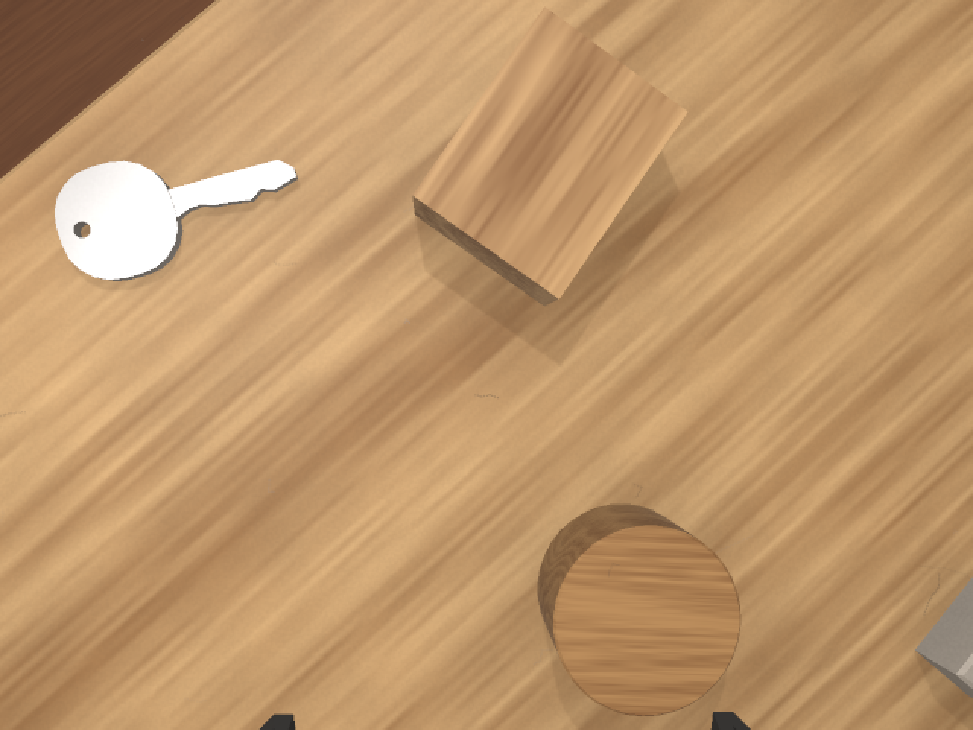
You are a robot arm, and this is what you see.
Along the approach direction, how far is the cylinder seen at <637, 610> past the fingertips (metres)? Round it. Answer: 0.03m
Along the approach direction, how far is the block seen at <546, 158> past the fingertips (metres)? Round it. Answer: 0.06m
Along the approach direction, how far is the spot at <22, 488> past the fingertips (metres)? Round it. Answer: 0.05m
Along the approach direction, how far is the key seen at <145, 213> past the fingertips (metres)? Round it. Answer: 0.07m
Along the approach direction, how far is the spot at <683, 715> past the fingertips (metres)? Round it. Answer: 0.04m
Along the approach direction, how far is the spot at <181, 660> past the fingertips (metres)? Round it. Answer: 0.04m
